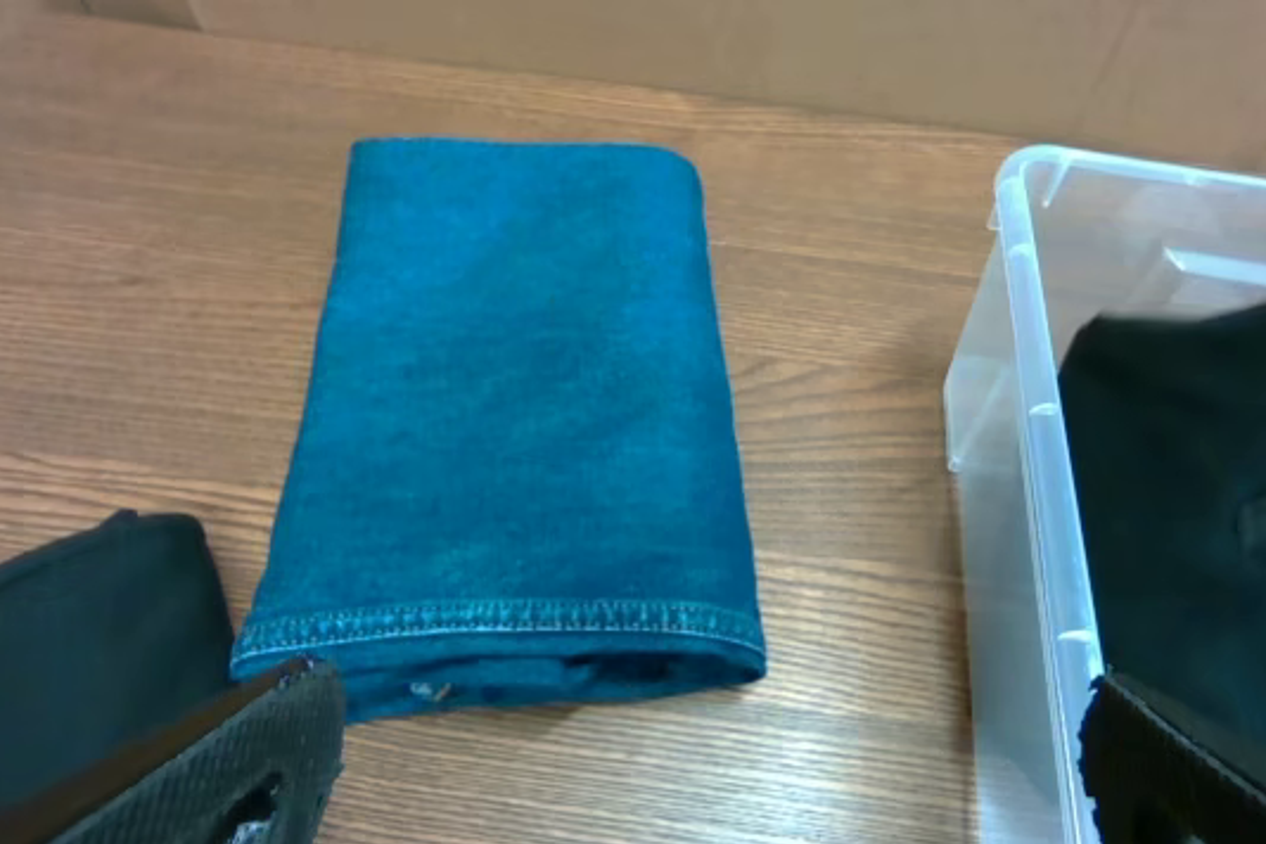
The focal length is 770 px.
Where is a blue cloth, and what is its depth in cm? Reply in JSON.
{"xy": [513, 553], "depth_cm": 28.5}
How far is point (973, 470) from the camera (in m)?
0.37
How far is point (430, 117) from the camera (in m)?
0.54
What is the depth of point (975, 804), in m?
0.31
